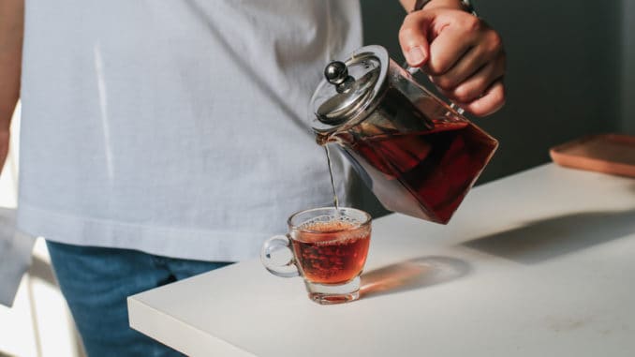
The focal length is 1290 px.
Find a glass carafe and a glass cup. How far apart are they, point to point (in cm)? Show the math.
Glass carafe: at (399, 136), depth ≈ 102.6 cm
Glass cup: at (323, 252), depth ≈ 103.6 cm
Offset in the image plane ≈ 11.1 cm
Depth offset = 103.6 − 102.6 = 1.0 cm
Straight-line distance = √(offset in the image plane² + depth offset²) = √(11.1² + 1.0²) = 11.1 cm
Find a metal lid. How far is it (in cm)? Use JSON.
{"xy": [349, 89], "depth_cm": 102.7}
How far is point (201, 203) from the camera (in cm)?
122.9
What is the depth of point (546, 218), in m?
1.228
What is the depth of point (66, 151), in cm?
126.7
